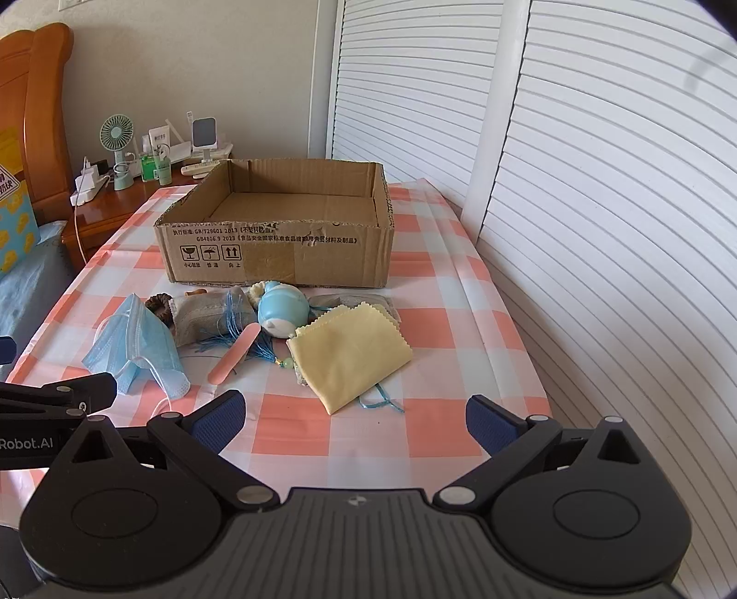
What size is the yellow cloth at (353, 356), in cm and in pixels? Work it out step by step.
True span ≈ 7.1 cm
Edge pixels: (325, 313), (373, 385)
Span in pixels = √((373 − 325)² + (385 − 313)²) = 87 px
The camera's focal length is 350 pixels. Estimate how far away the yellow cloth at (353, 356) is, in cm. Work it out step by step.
Distance from the camera = focal length × true span ÷ span in pixels = 350 × 7.1 ÷ 87 = 28.6 cm
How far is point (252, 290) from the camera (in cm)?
33.1
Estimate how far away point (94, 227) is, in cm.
57.0
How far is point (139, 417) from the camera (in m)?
0.225
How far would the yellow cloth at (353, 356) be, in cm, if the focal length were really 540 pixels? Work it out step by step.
Distance from the camera = focal length × true span ÷ span in pixels = 540 × 7.1 ÷ 87 = 44.1 cm
